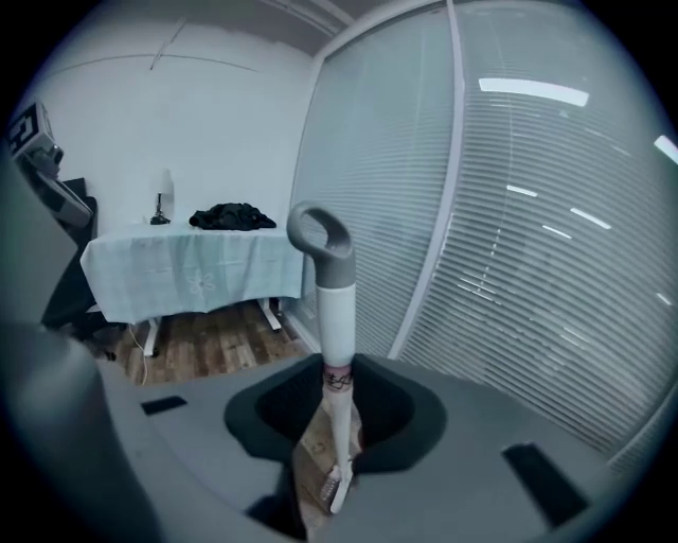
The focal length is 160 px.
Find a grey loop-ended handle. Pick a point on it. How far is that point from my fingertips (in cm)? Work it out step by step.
Where the fingertips would meet: pixel (330, 350), depth: about 10.7 cm
Grey loop-ended handle: pixel (335, 259), depth: about 8.2 cm
Forward = object depth - fingertip depth = 8.2 - 10.7 = -2.5 cm
Right of the fingertips: about 0.4 cm
Down from the fingertips: about -6.1 cm
Total distance = sqrt(forward^2 + right^2 + down^2) = sqrt((-2.5)^2 + 0.4^2 + (-6.1)^2) = 6.6 cm
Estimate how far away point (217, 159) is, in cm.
88.2
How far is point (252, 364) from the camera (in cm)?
86.0
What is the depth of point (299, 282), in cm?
108.0
